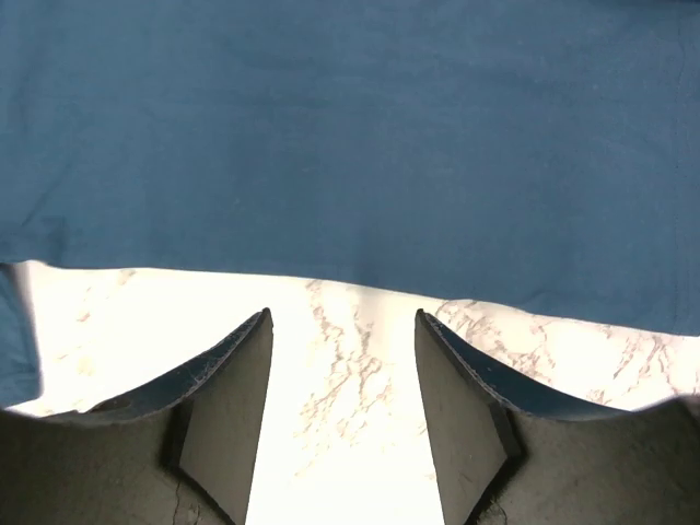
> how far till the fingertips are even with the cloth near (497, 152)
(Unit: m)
It's 0.142 meters.
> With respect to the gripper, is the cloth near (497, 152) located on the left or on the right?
Pretty sure it's right.
